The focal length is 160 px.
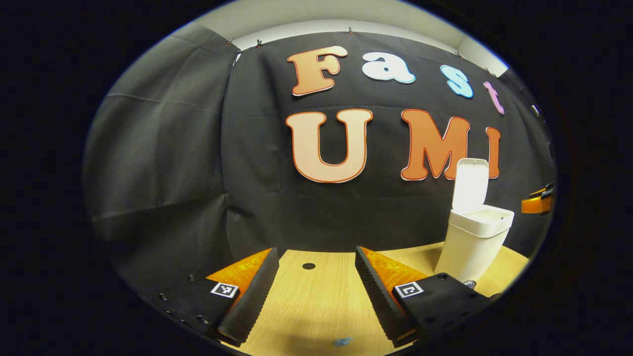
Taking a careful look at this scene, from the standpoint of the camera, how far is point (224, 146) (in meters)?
0.552

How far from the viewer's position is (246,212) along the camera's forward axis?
57.9 cm

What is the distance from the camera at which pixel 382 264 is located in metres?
0.100

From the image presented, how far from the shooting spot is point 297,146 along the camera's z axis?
23.94 inches

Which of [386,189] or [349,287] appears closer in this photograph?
[349,287]

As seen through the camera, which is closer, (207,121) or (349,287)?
(349,287)

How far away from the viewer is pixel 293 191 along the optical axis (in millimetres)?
636

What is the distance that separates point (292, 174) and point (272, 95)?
0.447 meters

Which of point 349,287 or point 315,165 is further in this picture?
point 315,165

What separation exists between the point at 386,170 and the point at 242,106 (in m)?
0.680

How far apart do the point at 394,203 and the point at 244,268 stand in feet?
1.986

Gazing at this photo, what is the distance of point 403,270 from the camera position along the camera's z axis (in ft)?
0.276

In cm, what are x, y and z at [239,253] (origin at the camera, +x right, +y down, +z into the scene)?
(-31.9, 34.7, 54.2)

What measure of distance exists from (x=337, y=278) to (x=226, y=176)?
595mm

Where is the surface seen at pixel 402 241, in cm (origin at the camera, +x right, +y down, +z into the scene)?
(38.8, 30.6, 58.6)

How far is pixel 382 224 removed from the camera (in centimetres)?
59.3

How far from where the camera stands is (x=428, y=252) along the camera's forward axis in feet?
1.606
